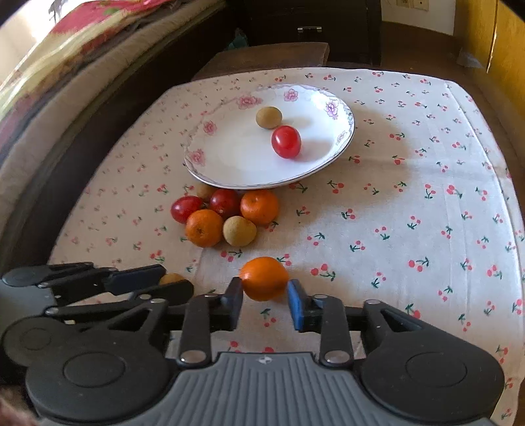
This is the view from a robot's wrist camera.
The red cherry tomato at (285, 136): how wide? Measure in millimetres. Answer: 29mm
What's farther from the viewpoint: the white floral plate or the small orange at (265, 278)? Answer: The white floral plate
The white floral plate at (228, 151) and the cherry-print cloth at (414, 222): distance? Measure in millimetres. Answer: 210mm
